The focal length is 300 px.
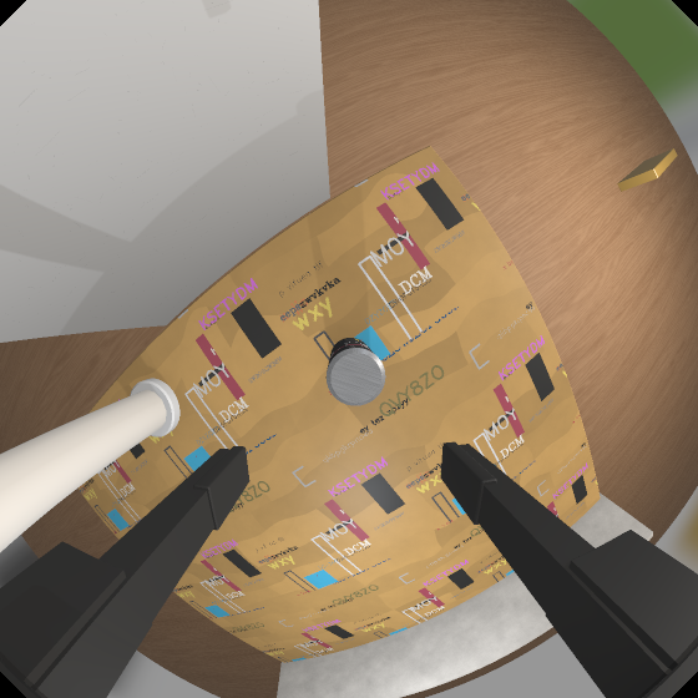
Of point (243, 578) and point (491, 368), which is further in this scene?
point (243, 578)

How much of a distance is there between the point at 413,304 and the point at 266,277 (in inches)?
7.86

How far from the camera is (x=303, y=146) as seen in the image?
0.69 metres

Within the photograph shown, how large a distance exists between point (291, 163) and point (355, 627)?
1223 millimetres

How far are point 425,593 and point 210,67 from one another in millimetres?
1041

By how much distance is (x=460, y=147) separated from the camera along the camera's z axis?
1.17 m

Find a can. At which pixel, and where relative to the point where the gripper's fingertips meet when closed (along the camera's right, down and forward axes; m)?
[354,373], offset (0.007, -0.029, 0.139)

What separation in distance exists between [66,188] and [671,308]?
3206 mm

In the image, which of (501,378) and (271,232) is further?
(271,232)

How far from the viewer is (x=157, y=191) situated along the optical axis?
478mm

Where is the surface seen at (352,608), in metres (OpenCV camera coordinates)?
(0.007, 0.543, 0.450)

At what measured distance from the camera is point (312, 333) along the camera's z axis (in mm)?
386

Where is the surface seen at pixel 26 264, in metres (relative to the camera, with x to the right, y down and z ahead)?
(-0.624, -0.163, 0.308)

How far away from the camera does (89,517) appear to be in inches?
52.64

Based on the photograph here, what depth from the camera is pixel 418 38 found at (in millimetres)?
1067

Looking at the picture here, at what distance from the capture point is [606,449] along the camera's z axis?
55.29 inches

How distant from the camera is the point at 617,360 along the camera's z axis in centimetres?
133.4

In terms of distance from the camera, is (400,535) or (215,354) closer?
(215,354)
